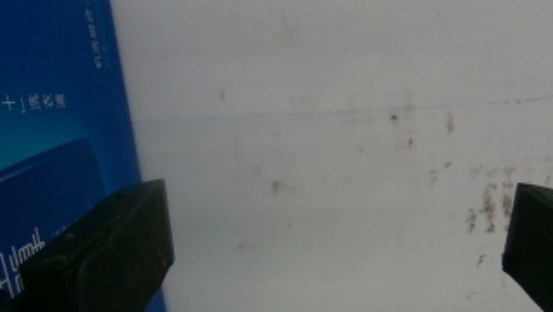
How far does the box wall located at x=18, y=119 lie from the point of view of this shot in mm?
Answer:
124 millimeters
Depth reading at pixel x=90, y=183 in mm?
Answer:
162 millimeters
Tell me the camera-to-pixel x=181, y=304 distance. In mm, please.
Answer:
232 millimeters
